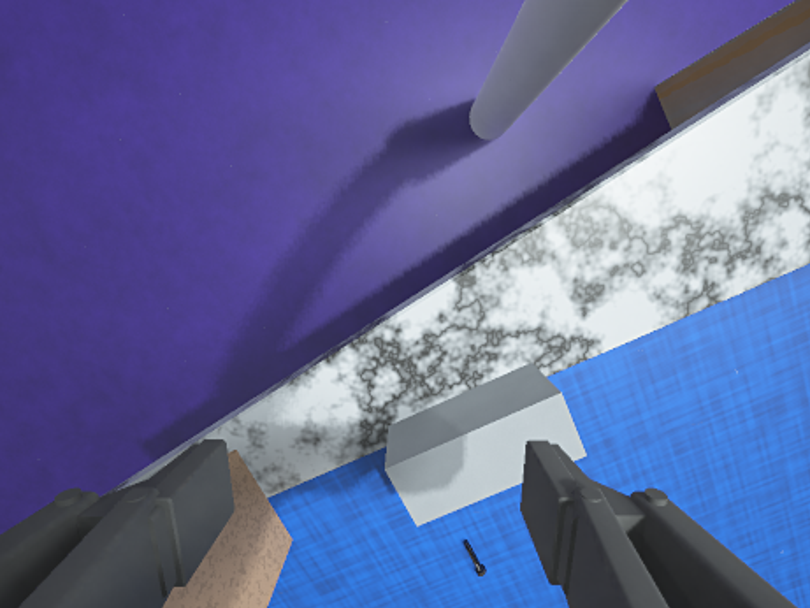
the bolt horizontal offset from tool tip	Right by 2 in
pixel (369, 586) alignment move from the tool axis	Left by 1 in / down by 7 in
the block seen at (477, 441) depth (from camera)	8 in
the bolt z-depth	10 in
tool tip to pixel (369, 586) along axis	5 in
gripper-frame up/down to the bolt	Down by 6 in
